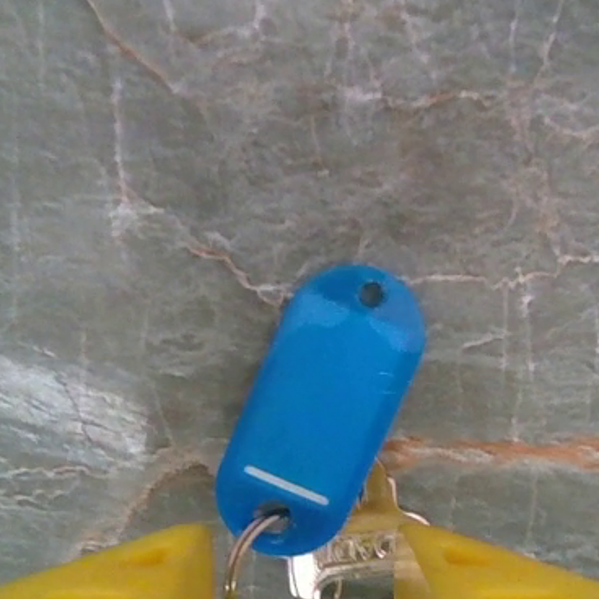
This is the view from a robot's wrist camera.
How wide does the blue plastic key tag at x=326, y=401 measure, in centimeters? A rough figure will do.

Edge to edge, the blue plastic key tag at x=326, y=401 spans 2 cm.

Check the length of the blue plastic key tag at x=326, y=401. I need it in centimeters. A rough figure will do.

Physically, the blue plastic key tag at x=326, y=401 is about 5 cm in length.

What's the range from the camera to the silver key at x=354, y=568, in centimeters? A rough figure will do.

The silver key at x=354, y=568 has a depth from the camera of 11 cm.

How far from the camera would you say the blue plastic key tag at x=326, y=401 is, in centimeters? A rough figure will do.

The camera sees the blue plastic key tag at x=326, y=401 at a depth of 10 cm.

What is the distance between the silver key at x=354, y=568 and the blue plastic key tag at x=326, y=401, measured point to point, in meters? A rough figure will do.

From the silver key at x=354, y=568 to the blue plastic key tag at x=326, y=401 it is 0.03 m.

